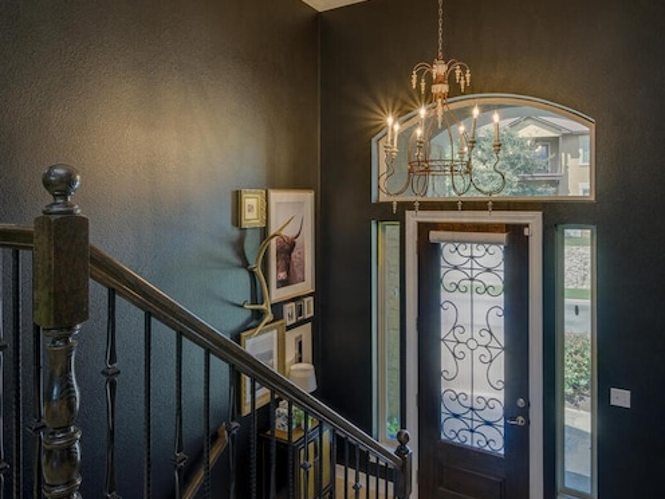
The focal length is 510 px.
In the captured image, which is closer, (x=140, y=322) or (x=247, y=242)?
(x=140, y=322)

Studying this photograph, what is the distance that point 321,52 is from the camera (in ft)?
15.2

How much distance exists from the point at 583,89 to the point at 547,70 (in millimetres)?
295

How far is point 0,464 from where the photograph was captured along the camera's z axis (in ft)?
4.09

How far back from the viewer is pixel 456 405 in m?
4.27

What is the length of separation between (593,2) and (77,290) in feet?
12.8

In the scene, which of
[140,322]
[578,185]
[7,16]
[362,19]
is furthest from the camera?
[362,19]

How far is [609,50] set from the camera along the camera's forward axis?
349 cm

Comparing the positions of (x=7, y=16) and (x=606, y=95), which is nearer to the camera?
(x=7, y=16)

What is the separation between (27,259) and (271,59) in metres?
2.46

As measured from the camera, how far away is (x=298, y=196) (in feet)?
14.4

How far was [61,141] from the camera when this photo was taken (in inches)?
102

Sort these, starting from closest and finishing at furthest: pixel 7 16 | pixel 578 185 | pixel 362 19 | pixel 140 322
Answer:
pixel 7 16 → pixel 140 322 → pixel 578 185 → pixel 362 19

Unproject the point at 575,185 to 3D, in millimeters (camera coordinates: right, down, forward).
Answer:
(1777, -468, 3715)

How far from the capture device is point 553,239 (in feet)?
12.4

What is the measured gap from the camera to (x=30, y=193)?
97.4 inches

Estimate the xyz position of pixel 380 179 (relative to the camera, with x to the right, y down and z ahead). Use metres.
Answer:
(0.41, -0.61, 4.42)

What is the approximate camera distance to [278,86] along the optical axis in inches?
163

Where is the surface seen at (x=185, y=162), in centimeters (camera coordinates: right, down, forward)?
(-97, -57, 334)

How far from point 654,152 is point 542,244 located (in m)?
0.95

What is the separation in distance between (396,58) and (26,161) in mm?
2978

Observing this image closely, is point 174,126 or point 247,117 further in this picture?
point 247,117

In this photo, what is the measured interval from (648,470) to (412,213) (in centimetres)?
242
